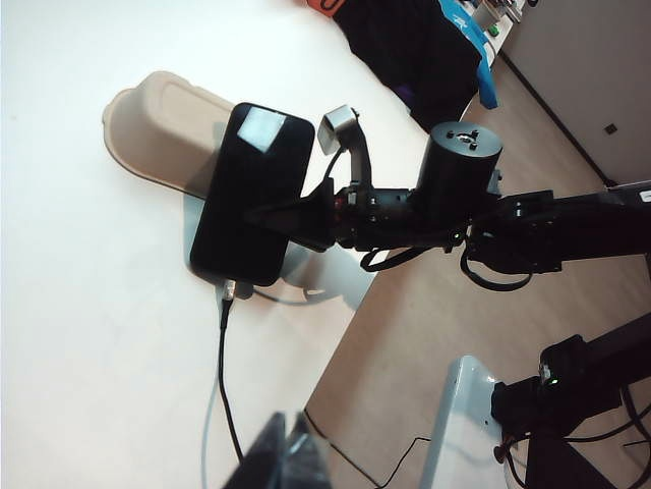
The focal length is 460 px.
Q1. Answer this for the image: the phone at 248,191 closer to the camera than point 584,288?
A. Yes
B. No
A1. A

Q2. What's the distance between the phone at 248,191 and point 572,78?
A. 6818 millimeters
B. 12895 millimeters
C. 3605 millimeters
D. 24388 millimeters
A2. C

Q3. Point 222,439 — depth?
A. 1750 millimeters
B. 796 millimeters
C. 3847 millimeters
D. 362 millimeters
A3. D

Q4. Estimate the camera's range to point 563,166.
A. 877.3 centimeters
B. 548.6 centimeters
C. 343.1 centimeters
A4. C

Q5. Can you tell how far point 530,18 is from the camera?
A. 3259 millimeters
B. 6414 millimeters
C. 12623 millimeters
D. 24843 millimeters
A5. A

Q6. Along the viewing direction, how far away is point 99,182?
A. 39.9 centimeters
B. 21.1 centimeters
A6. A

